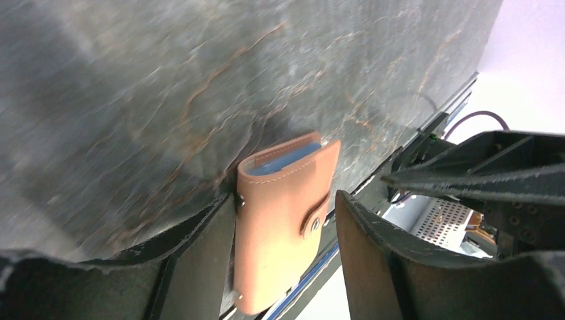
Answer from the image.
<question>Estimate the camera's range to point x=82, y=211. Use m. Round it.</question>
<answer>0.10</answer>
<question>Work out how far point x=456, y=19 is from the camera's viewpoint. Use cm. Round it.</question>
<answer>33</answer>
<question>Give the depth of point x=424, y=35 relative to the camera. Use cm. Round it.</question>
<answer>27</answer>
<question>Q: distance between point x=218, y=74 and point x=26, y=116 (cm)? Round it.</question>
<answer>6</answer>
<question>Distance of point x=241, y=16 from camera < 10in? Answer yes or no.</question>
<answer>yes</answer>
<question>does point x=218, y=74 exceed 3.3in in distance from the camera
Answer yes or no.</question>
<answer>yes</answer>
